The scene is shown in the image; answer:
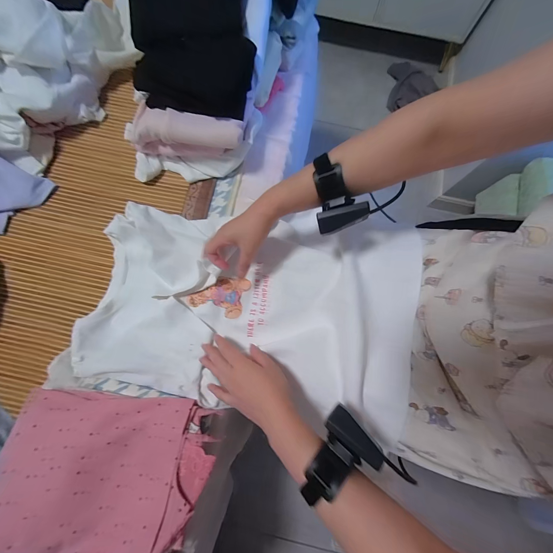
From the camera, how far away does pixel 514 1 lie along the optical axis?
1006 millimetres

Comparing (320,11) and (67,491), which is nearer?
(67,491)

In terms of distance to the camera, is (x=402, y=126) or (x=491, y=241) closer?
(x=402, y=126)

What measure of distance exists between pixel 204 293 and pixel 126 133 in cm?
38.8

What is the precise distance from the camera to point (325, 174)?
12.29 inches

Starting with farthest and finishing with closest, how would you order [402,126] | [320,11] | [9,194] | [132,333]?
[320,11]
[9,194]
[132,333]
[402,126]

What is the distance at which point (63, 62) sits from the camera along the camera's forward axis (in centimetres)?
49.0

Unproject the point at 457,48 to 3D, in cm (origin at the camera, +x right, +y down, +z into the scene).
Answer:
(84.5, -106.1, 115.9)

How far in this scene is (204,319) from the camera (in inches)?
17.57

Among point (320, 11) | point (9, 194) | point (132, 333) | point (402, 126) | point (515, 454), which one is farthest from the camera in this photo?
point (320, 11)

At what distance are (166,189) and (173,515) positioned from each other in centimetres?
54.1

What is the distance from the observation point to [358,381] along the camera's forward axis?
375 mm

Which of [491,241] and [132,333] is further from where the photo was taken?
[132,333]

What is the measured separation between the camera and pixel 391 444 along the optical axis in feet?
1.219

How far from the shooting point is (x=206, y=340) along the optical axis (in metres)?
0.433

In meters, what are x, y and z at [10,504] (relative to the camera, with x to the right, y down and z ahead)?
(-0.325, 0.278, 0.304)

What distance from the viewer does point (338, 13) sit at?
1122 mm

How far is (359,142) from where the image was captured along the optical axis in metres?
0.294

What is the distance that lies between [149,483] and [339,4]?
172.1 centimetres

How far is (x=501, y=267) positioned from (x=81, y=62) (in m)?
0.795

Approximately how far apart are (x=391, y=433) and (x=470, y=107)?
411mm

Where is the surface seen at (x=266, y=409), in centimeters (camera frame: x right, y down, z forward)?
(-1.2, 17.0, 31.7)

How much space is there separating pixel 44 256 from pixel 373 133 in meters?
0.627
